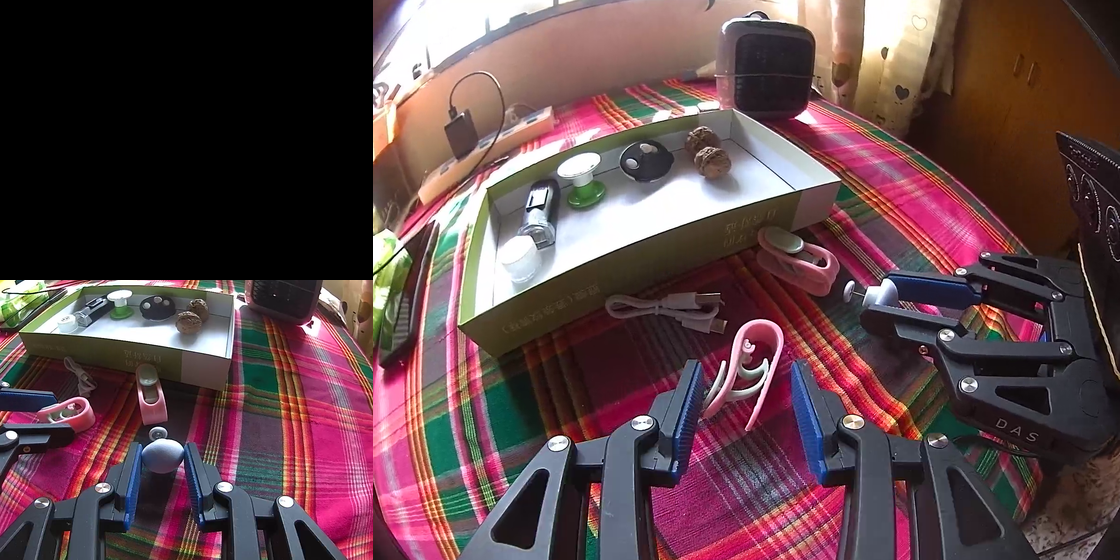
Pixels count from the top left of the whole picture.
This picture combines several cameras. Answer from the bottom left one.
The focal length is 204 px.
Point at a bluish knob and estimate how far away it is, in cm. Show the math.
Position in the image: (162, 455)
Edges: (162, 438), (162, 474)
Size in the image = 474 - 438 = 36 px
True size ≈ 2.1 cm
Depth = focal length · true size / size in the image = 204 · 2.1 / 36 = 11.9 cm
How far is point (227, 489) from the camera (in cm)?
7.5
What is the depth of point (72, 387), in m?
0.182
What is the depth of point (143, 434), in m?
0.146
